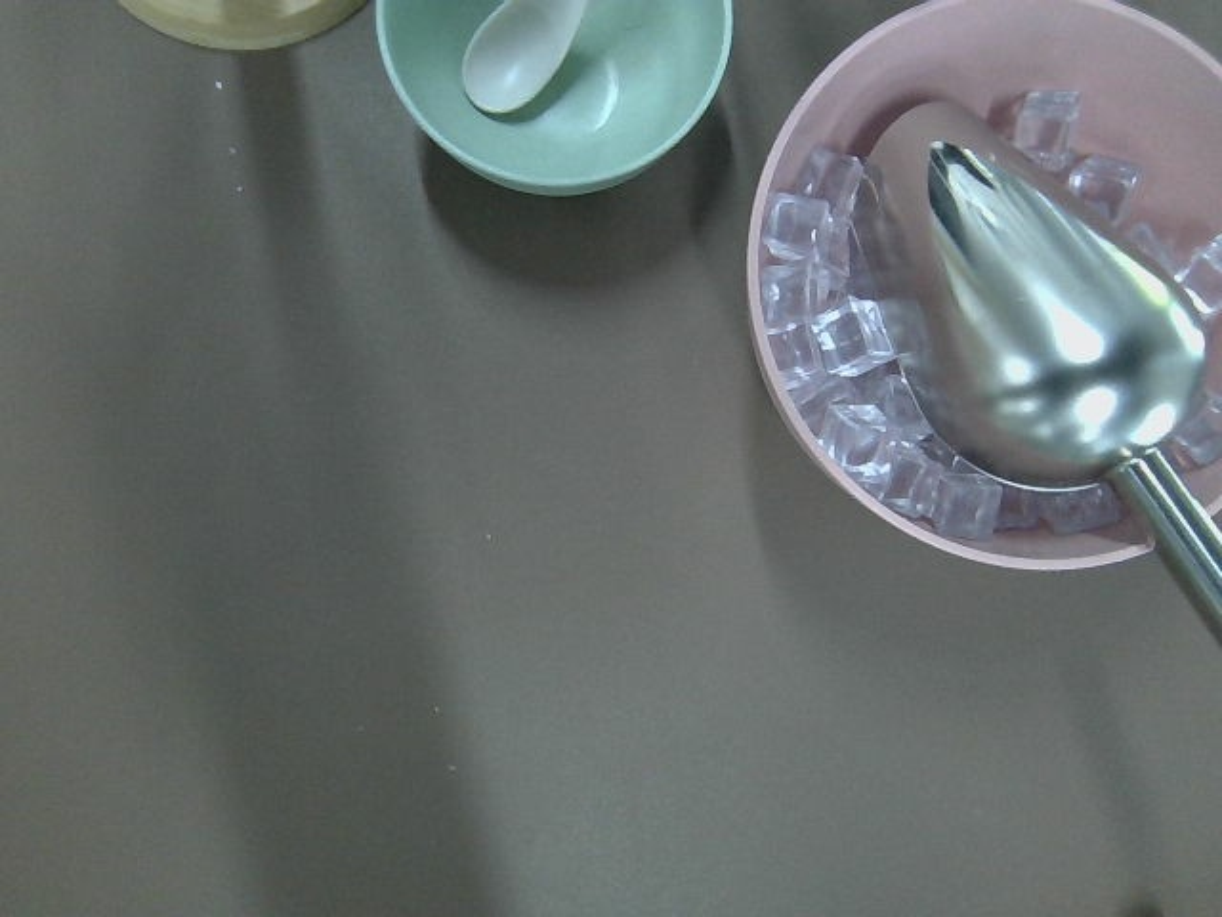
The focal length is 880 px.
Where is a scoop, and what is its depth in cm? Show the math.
Position in the image: (1054, 362)
Edge pixels: (985, 469), (1152, 262)
Size in the image = √((1152 - 985)² + (469 - 262)²) = 266 px
True size ≈ 8.7 cm
Distance = focal length · true size / size in the image = 880 · 8.7 / 266 = 28.8 cm
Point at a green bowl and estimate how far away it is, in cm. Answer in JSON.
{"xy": [638, 77], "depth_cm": 38.5}
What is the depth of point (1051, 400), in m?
0.29
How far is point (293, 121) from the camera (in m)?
0.39
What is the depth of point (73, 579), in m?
0.36
